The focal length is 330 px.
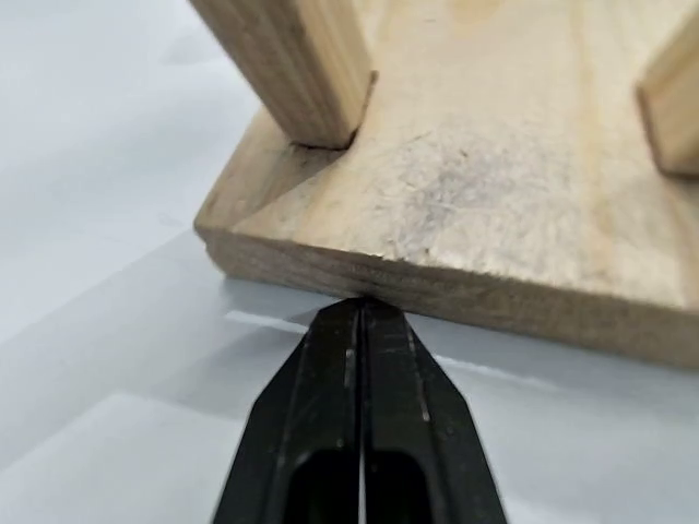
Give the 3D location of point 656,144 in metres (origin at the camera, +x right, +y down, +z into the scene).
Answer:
(0.072, -0.034, 0.079)

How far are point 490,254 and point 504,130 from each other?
51mm

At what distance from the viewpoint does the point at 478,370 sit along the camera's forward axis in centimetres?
8.2

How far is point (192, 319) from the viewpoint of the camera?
100 millimetres

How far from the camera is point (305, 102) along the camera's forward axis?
0.283 feet

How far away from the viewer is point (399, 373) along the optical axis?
6.3 cm

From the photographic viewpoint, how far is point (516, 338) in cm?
8.4

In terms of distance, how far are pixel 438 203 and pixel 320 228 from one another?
1.18 inches

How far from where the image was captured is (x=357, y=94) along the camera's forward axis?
0.310ft

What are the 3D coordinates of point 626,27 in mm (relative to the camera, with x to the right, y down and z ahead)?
(83, -79, 99)

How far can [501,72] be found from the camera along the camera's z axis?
0.097m

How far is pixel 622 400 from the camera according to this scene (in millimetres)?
76

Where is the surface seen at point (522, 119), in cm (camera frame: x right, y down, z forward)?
(5.1, -5.1, 10.2)

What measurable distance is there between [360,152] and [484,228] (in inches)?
1.56

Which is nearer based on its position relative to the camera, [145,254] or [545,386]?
[545,386]

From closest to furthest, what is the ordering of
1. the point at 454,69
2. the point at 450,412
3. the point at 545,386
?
the point at 450,412
the point at 545,386
the point at 454,69

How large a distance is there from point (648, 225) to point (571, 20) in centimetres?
7.7

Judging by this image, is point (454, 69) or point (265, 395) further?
point (454, 69)

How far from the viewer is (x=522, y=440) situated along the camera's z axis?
0.244 feet

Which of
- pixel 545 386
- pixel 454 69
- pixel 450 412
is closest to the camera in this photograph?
pixel 450 412

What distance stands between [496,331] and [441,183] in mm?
40

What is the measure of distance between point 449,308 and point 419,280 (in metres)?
0.011
